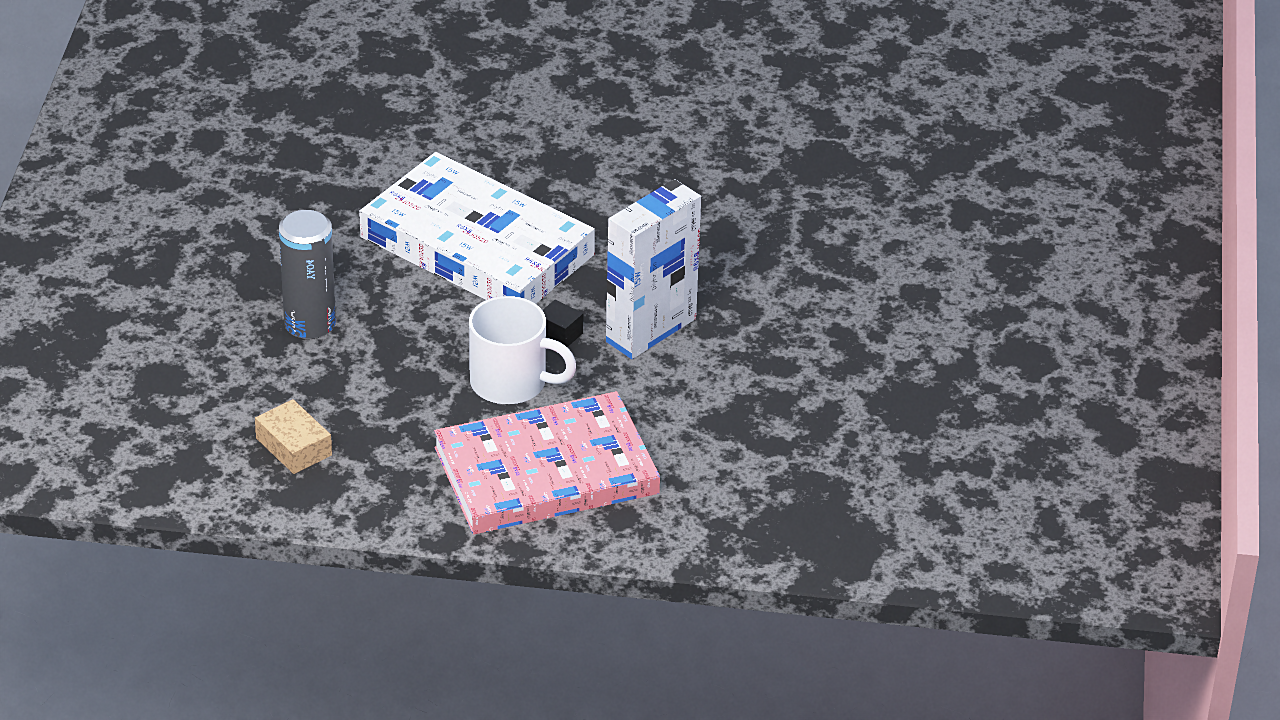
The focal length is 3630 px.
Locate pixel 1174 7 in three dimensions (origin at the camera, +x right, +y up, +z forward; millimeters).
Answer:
(618, 408, 4193)

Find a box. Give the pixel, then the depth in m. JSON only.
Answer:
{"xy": [476, 231], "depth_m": 3.797}

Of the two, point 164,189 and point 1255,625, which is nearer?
point 164,189

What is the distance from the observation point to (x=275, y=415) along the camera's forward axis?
358.6 cm

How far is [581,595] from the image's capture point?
4.504 meters

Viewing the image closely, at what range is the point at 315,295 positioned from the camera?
3676mm

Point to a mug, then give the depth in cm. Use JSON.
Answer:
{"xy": [512, 351], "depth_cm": 360.4}

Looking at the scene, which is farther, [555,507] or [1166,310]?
[1166,310]

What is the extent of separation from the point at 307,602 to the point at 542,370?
936mm

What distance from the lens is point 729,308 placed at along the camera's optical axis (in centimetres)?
377.0

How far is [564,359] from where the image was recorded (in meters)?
3.622

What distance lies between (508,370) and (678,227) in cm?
22.4

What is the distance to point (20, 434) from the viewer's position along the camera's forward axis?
11.810 ft

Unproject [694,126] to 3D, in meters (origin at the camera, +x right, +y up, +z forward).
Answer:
(0.060, 0.258, 4.003)

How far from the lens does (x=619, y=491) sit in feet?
11.597

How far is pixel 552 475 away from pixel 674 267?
27.7 centimetres

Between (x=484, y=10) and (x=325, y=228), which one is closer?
(x=325, y=228)

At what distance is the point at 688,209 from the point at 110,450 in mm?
624

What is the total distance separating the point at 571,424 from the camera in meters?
3.594
